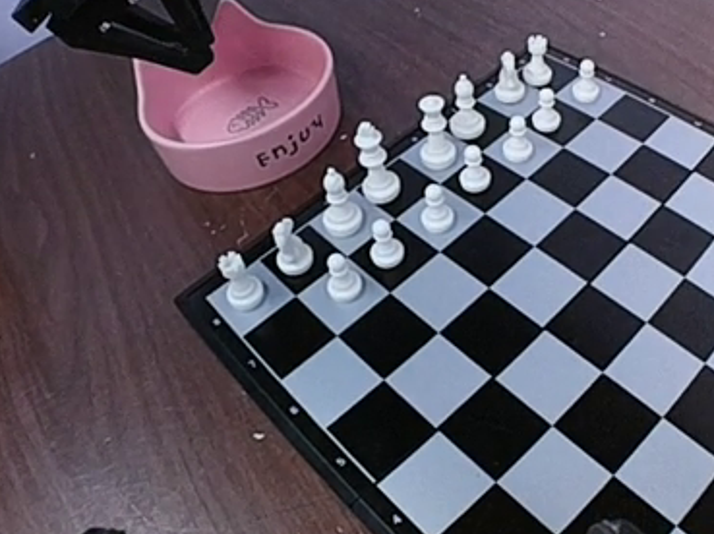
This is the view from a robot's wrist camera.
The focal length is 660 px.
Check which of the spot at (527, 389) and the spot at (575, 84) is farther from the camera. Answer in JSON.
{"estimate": "spot at (575, 84)"}
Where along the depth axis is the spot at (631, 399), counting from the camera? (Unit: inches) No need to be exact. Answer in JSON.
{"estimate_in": 10}
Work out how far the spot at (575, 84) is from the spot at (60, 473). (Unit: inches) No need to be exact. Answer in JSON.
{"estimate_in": 14}
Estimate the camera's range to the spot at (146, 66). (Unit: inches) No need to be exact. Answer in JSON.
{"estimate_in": 15}
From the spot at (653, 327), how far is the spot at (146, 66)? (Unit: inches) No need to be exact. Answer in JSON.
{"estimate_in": 13}
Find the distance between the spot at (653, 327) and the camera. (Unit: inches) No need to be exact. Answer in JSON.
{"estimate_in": 10}
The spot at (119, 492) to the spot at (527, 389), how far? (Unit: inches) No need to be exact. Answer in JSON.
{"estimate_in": 7}
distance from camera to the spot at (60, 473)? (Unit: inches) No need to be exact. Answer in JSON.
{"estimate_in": 11}
